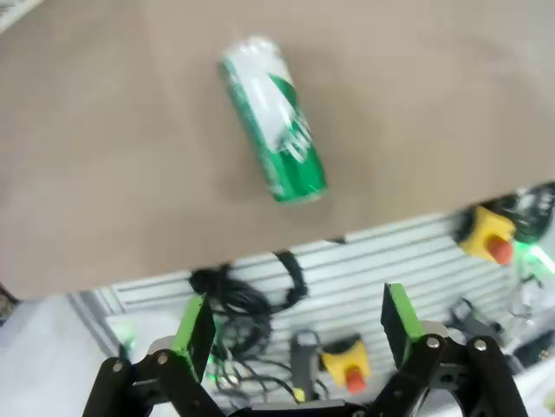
Compute the depth of point (x=146, y=339) in camera coordinates. Measure in cm.

51

Compute the depth of point (x=307, y=223) in camera coordinates. Measure in cm.

32

Compute the depth of point (x=69, y=163) in camera coordinates. Measure in cm.

29

